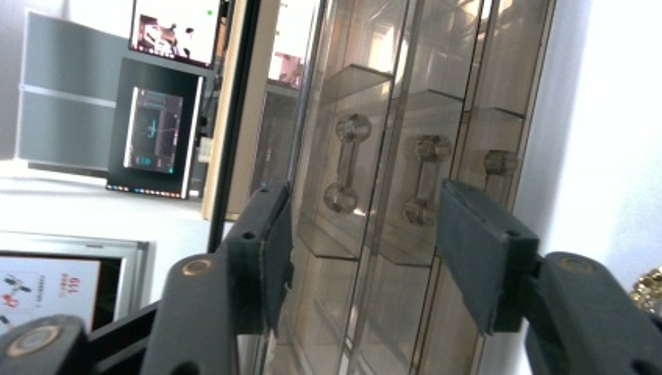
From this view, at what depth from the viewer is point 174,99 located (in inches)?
59.07

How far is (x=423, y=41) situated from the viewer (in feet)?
0.436

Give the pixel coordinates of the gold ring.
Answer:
(648, 288)

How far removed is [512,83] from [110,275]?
143.2 centimetres

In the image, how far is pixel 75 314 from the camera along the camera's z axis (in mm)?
1203

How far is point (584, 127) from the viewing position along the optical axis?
13.2 centimetres

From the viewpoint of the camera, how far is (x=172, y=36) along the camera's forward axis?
4.623 ft

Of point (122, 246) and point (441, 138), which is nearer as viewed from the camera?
point (441, 138)

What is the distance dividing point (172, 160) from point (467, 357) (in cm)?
161.6

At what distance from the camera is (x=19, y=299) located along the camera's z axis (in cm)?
114.3

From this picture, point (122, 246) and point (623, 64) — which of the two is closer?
point (623, 64)

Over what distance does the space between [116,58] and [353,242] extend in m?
1.848

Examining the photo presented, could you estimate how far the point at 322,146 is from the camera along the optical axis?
0.415 feet

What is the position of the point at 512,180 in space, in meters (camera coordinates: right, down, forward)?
(0.082, -0.003, 0.153)

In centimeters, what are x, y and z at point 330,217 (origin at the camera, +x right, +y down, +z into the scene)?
(0.0, 1.2, 13.0)

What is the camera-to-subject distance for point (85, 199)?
4.194 feet

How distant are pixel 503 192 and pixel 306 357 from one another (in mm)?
109

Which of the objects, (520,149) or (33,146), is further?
(33,146)
